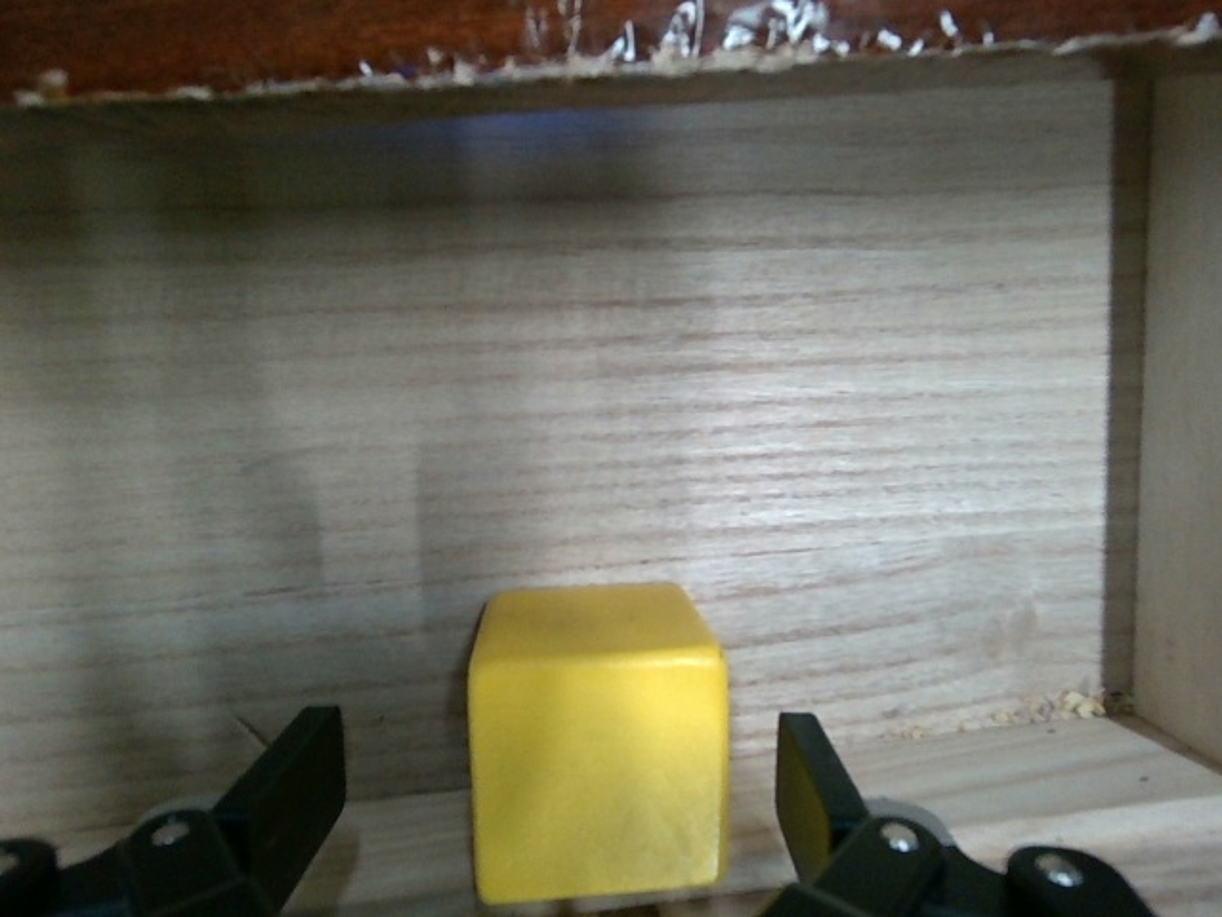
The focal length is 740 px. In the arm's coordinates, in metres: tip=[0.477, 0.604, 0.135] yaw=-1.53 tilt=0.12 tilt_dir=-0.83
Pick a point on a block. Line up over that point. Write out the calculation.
Block: at (598, 736)
Spot straight below the gripper: (567, 730)
Offset right in the picture ~ 0.004 m
Offset up in the picture ~ 0.009 m
Picture right, in the arm's axes = (cos(yaw), sin(yaw)) = (cos(-1.53), sin(-1.53)) = (0.041, -0.999)
Picture up, in the arm's axes = (-sin(yaw), cos(yaw)) = (0.999, 0.041)
Move = offset right * picture right + offset up * picture up = 0.004 * (0.041, -0.999) + 0.009 * (0.999, 0.041) = (0.009, -0.004) m
New position = tip + move = (0.477, 0.604) + (0.009, -0.004) = (0.486, 0.600) m
Length of the move = sqrt(0.009**2 + (-0.004)**2) = 0.010 m
Lined up before the move (within 0.02 m)? 0.010 < 0.02, so yes
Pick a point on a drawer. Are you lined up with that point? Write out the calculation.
Drawer: at (573, 342)
Spot straight below the gripper: (567, 730)
Offset right in the picture ~ 0.004 m
Offset up in the picture ~ 0.088 m
Picture right, in the arm's axes = (cos(yaw), sin(yaw)) = (cos(-1.53), sin(-1.53)) = (0.041, -0.999)
Picture up, in the arm's axes = (-sin(yaw), cos(yaw)) = (0.999, 0.041)
Move = offset right * picture right + offset up * picture up = 0.004 * (0.041, -0.999) + 0.088 * (0.999, 0.041) = (0.088, 0.000) m
New position = tip + move = (0.477, 0.604) + (0.088, 0.000) = (0.565, 0.604) m
Length of the move = sqrt(0.088**2 + 0.000**2) = 0.088 m
Lined up (within 0.02 m)? 0.088 >= 0.02, so no
